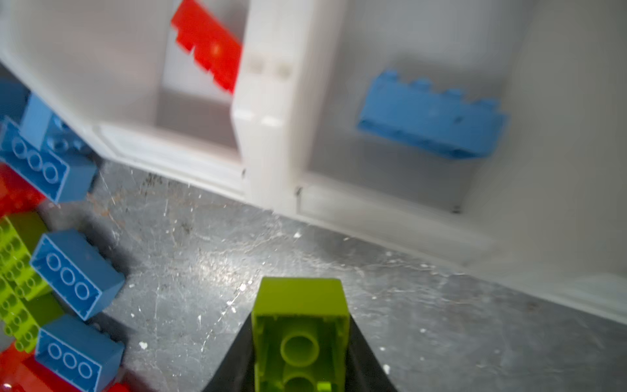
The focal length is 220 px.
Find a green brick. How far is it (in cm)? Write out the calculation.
Position in the image: (301, 316)
Opposite edges: (253, 334), (348, 334)
Size in the image = 348 − 253 = 95 px
True size ≈ 3.2 cm
Depth = focal length × true size ÷ size in the image = 220 × 3.2 ÷ 95 = 7.4 cm
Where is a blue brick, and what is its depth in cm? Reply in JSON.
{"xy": [70, 264], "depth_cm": 17.5}
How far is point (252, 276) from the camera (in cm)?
16.9
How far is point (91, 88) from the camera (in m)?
0.120
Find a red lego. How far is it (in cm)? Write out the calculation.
Position in the image: (203, 34)
Opposite edges: (194, 59), (226, 29)
Size in the image = √((226 − 194)² + (59 − 29)²) = 44 px
True size ≈ 2.3 cm
Depth = focal length × true size ÷ size in the image = 220 × 2.3 ÷ 44 = 11.5 cm
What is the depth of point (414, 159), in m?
0.137
